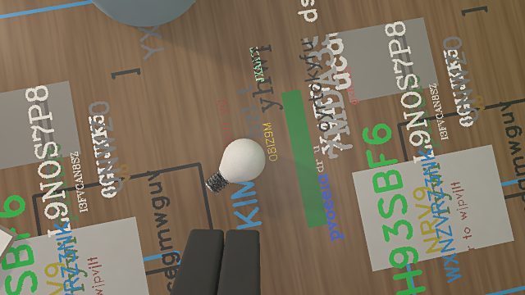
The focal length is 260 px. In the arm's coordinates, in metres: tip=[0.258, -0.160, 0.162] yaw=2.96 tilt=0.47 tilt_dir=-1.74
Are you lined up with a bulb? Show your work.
Bulb: pixel (238, 165)
Where the gripper would land: (240, 200)
Error right in the image ~ 0.000 m
Error up in the image ~ 0.028 m
Image right, in the arm's axes = (cos(yaw), sin(yaw)) = (cos(2.96), sin(2.96)) = (-0.984, 0.181)
Image up, in the arm's axes = (-sin(yaw), cos(yaw)) = (-0.181, -0.984)
Move = error right * image right + error up * image up = 0.000 * (-0.984, 0.181) + 0.028 * (-0.181, -0.984) = (-0.005, -0.028) m
Goal = tip + move = (0.258, -0.160) + (-0.005, -0.028) = (0.253, -0.188) m
Distance to move = sqrt((-0.005)**2 + (-0.028)**2) = 0.028 m
Lined up (within 0.02 m)? 0.028 >= 0.02, so no
